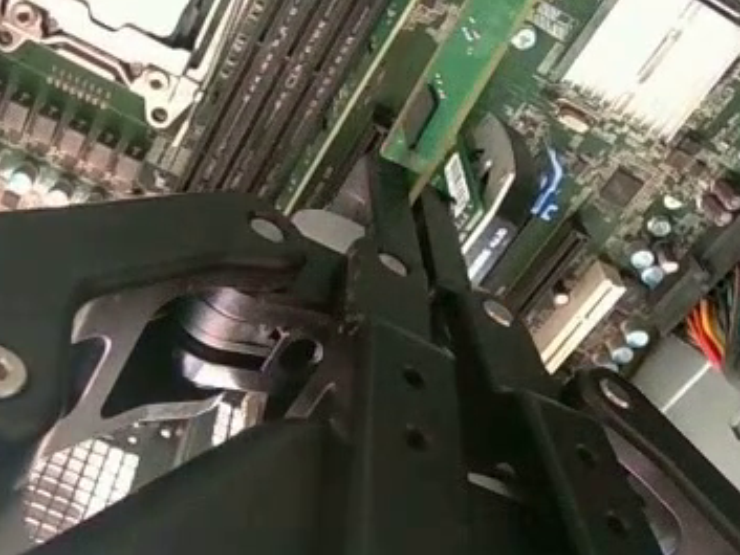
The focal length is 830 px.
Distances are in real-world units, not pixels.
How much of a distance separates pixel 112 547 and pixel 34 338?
0.075ft

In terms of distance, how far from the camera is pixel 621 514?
0.297 feet

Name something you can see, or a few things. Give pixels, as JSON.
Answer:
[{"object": "long narrow green ram stick", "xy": [476, 17]}]

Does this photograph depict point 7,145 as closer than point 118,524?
No

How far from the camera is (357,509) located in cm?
7.3

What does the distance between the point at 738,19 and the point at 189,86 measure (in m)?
0.18

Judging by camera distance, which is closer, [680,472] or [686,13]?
[680,472]

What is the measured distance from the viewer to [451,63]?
0.567 ft

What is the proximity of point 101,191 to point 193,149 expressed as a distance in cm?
4.0

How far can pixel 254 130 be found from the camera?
282 millimetres

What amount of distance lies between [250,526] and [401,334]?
35mm

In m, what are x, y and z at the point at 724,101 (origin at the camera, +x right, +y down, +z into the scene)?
(0.119, -0.059, 0.281)

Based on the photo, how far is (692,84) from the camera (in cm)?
26.6

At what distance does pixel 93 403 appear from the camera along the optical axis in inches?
3.83

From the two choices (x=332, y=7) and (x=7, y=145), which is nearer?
(x=332, y=7)

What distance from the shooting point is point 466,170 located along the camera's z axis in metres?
0.24

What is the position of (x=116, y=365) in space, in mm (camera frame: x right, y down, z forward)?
(-31, 11, 101)

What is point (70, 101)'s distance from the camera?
0.918 ft
